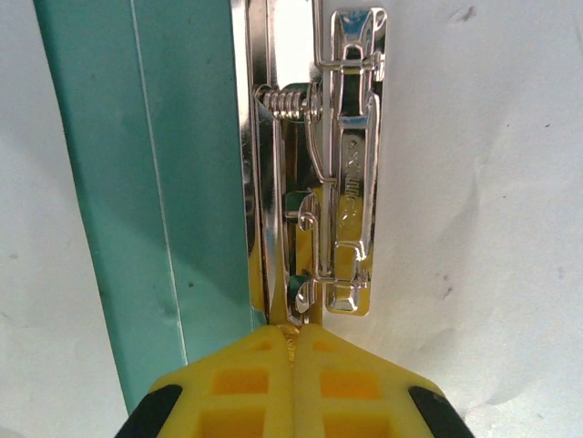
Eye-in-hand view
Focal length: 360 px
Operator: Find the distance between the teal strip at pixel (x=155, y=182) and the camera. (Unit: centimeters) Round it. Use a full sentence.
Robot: From the lens, the teal strip at pixel (x=155, y=182) is about 8 centimeters away.
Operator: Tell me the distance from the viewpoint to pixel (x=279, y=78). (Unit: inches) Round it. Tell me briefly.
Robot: From the lens, pixel (x=279, y=78) is about 3 inches away.
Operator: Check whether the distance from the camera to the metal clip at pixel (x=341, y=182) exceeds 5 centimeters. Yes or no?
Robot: yes
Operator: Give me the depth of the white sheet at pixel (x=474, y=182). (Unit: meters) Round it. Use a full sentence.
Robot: From the lens, the white sheet at pixel (x=474, y=182) is about 0.08 meters away.
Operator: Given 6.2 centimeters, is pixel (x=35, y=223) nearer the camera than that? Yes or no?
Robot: no
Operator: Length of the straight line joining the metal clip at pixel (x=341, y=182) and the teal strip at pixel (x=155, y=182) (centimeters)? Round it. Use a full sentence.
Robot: The Euclidean distance from the metal clip at pixel (x=341, y=182) to the teal strip at pixel (x=155, y=182) measures 4 centimeters.
